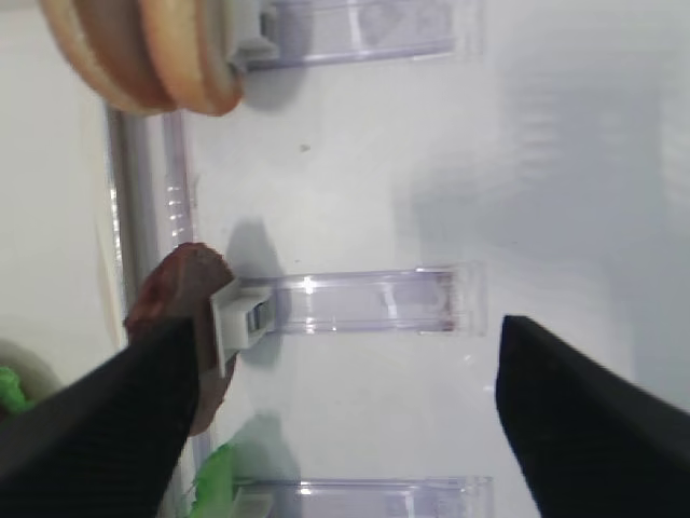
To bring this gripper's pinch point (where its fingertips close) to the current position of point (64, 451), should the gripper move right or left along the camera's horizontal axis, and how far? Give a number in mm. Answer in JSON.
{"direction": "left", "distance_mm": 36}

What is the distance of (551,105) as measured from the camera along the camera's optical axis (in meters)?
0.269

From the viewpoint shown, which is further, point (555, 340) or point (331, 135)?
point (331, 135)

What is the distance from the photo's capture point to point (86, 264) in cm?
32.2

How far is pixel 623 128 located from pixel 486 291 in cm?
10.7

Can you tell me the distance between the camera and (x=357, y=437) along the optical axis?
315 mm

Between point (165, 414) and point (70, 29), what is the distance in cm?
16.7

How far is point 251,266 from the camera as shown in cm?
30.7

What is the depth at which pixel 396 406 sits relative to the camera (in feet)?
1.010

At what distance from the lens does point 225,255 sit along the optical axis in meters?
0.309

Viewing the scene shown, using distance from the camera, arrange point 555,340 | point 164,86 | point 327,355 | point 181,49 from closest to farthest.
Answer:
point 555,340 → point 181,49 → point 164,86 → point 327,355

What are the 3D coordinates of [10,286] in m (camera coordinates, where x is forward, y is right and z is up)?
(0.332, -0.211, -0.027)

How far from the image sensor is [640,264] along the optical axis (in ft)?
0.903

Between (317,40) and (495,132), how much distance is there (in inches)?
4.17

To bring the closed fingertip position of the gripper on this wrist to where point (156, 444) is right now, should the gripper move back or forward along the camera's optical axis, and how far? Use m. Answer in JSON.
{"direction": "back", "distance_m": 0.023}

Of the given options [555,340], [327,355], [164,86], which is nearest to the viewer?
[555,340]

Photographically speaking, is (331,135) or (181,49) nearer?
(181,49)

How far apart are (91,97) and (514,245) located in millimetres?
253

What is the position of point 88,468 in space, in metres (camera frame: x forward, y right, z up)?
(0.074, -0.036, -0.032)

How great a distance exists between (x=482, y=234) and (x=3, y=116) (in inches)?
11.29

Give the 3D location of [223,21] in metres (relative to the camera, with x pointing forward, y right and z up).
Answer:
(0.237, -0.056, 0.099)

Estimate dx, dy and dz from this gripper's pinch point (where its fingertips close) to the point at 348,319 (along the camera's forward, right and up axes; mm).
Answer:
(182, 1, -20)

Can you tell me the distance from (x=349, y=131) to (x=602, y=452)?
0.231m

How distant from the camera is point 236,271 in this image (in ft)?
1.014

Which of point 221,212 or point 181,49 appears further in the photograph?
point 221,212

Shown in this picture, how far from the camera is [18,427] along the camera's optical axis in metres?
0.074

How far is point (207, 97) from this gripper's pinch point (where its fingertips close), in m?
0.145
